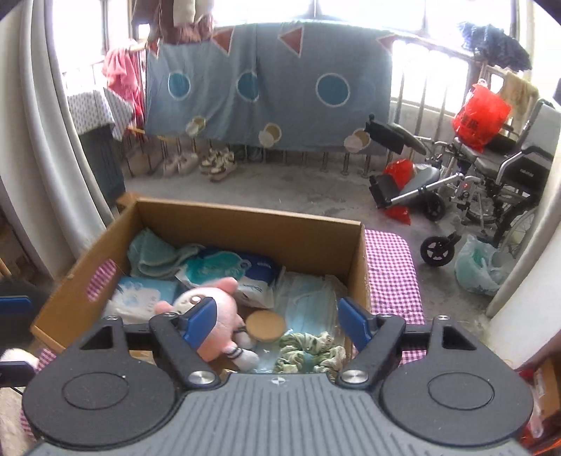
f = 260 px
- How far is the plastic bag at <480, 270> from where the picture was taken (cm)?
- I'd estimate 83.9 centimetres.
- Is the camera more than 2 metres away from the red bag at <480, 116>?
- no
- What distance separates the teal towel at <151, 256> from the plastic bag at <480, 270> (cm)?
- Just about 113.7 centimetres.
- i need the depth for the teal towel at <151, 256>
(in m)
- Approximately 0.387 metres.
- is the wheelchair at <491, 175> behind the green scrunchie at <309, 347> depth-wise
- yes
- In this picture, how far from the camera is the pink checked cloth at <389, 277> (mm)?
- 413 millimetres.
